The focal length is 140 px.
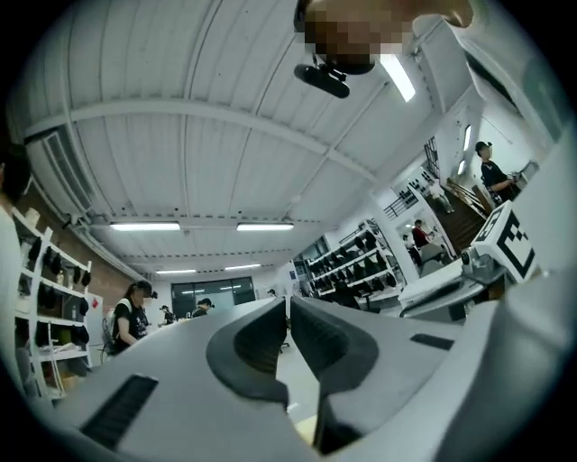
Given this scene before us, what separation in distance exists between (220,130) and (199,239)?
2.609 metres

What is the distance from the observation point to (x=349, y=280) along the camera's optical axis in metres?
2.742

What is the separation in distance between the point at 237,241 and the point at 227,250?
61.3 centimetres

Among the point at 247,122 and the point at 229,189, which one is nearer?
the point at 247,122

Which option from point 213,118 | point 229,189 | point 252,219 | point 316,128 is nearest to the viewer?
point 213,118

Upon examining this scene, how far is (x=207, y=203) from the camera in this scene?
2.186 m

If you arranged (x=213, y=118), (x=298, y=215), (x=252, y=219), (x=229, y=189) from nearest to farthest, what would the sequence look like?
1. (x=213, y=118)
2. (x=229, y=189)
3. (x=252, y=219)
4. (x=298, y=215)

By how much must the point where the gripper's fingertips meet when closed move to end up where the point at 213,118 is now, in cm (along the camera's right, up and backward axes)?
(-82.3, 129.9, -102.7)

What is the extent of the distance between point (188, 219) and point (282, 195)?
73.65 inches

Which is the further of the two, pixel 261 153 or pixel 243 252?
pixel 243 252

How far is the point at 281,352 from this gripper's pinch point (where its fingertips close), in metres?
3.558

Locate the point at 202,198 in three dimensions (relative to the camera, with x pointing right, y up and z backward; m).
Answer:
(-1.426, 0.561, -2.046)

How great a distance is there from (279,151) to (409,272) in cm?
322.3

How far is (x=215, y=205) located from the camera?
229.8cm

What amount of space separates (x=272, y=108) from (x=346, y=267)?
10.086 ft

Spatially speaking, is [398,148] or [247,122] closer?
[247,122]

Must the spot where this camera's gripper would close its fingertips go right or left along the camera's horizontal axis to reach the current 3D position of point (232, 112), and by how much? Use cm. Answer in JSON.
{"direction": "left", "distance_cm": 53.9}

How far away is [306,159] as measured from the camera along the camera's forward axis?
2015 mm

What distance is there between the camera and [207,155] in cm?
148.8

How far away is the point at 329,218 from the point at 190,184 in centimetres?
348.5

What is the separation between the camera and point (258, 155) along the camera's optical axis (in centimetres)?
173.6

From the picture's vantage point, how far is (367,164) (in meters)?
2.423

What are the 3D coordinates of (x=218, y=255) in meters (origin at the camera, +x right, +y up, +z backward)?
(-2.176, -0.779, -4.029)

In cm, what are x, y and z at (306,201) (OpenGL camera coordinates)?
(42.8, 67.2, -301.9)

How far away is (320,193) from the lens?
2.902 metres

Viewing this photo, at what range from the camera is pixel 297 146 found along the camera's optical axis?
1775 mm

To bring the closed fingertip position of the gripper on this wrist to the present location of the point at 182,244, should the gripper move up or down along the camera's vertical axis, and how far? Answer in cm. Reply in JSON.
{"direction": "down", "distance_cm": 26.9}
